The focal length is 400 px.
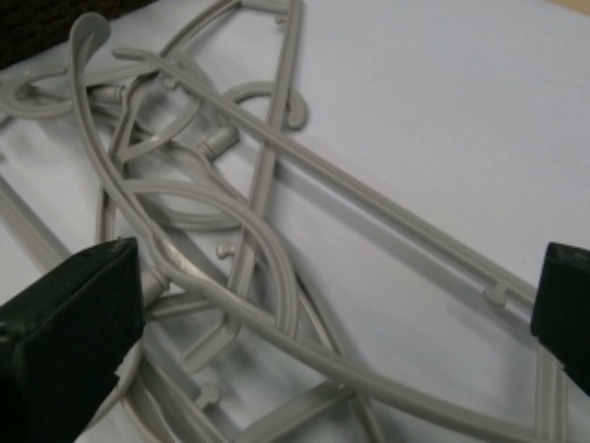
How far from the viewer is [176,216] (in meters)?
0.233

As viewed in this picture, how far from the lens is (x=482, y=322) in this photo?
190 mm

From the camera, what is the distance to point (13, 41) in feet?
1.045

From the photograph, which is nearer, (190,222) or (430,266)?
(430,266)

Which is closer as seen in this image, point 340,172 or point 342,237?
point 342,237

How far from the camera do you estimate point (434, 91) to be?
28.6 cm

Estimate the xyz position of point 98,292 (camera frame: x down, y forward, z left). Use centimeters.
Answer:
(1.2, 6.8, 3.3)

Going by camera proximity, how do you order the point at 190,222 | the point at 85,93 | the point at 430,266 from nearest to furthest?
the point at 430,266 → the point at 190,222 → the point at 85,93

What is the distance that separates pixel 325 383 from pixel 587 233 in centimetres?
16.3

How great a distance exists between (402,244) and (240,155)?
0.383 feet

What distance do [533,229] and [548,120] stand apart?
9.3cm

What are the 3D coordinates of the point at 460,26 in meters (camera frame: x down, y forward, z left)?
(-0.162, 0.331, -0.137)

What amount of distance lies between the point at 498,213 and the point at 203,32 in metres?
0.279

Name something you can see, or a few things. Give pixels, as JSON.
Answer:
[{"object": "hangers", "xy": [220, 213]}]

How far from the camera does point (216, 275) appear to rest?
212 millimetres

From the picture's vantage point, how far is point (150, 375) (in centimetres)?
18.1

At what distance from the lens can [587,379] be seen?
7.6cm

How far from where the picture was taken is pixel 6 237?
23.4cm
